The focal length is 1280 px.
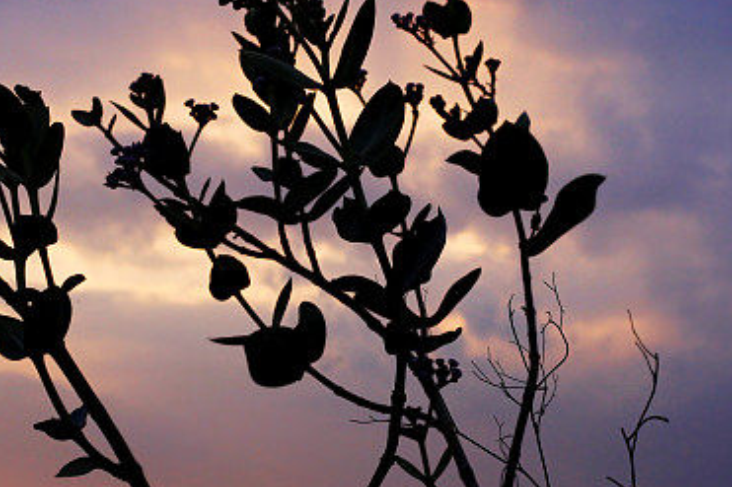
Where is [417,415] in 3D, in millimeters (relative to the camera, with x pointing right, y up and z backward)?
(73, -244, -1851)

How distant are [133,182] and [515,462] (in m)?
0.72

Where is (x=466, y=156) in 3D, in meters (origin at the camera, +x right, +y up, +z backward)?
(0.15, 0.13, -1.90)

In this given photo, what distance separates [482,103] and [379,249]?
1.99 feet

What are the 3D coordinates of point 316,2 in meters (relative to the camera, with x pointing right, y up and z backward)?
(-0.07, 0.32, -1.69)

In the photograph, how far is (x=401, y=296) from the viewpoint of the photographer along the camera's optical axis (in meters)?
1.59

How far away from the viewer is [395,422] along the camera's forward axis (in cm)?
163

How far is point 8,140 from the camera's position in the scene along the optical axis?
160 centimetres

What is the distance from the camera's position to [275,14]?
5.73 ft

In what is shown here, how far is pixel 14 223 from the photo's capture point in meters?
1.60

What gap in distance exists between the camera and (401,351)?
1579mm

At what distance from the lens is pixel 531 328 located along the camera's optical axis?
1.81m

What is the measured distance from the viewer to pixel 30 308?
5.16ft

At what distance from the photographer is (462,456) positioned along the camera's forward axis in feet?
5.63
